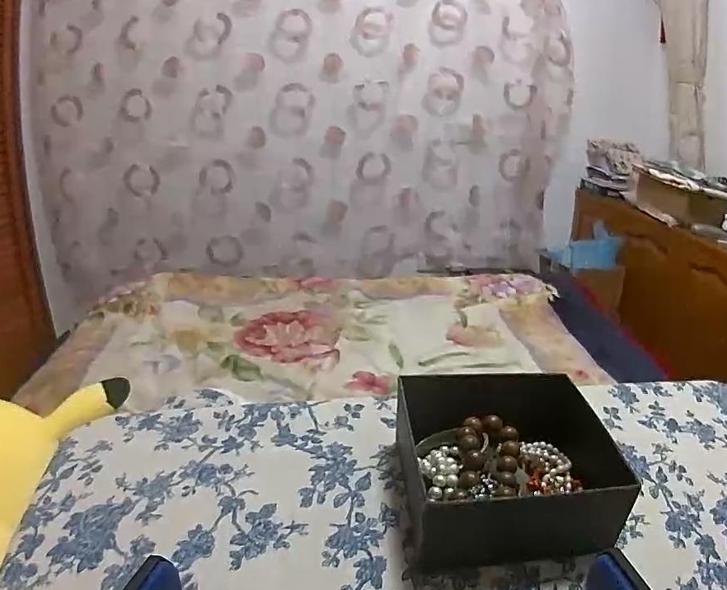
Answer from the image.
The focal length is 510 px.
Is the point at <710, 381> further away from the camera than the point at <488, 447>? Write 1 for yes and 0 for no. 1
Please tell me the depth of the point at <234, 179> as seen from the camera. Give it in millimeters. Roughly is fine. Leave out the unit. 2045
camera to the point at <382, 194> distance pls
Give it in millimeters. Roughly is fine. Leave out the unit. 2168
What is the direct line distance between the point at <710, 381> and the point at <372, 561> (millimeters)? Roughly is fine. Leave out the unit. 435
What's the additional depth of the point at <443, 290> compared with the point at <19, 180> (millimeters)? Roughly is fine. Leave out the unit. 424
is the point at <372, 561> closer than 110 mm to the camera
Write 1 for yes and 0 for no. 0
